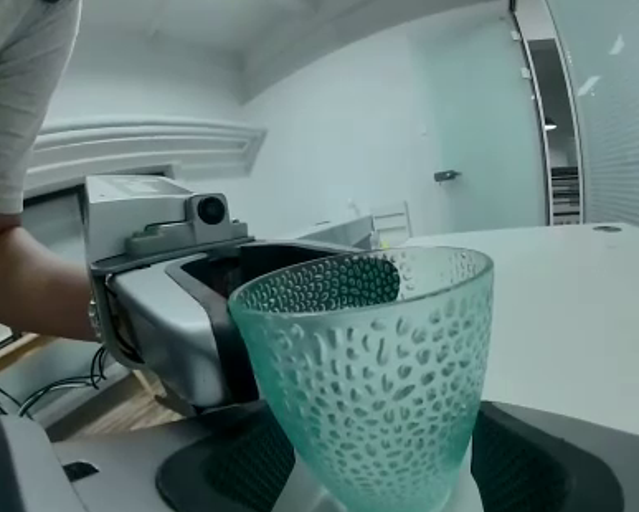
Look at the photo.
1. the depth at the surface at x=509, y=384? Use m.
Looks like 0.12 metres.
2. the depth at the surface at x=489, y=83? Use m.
Looks like 1.52 metres.
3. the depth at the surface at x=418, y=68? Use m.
Looks like 1.84 metres.
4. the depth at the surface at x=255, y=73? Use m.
Looks like 2.97 metres.
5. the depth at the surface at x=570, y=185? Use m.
Looks like 1.50 metres.
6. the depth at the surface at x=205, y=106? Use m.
Looks like 2.85 metres.
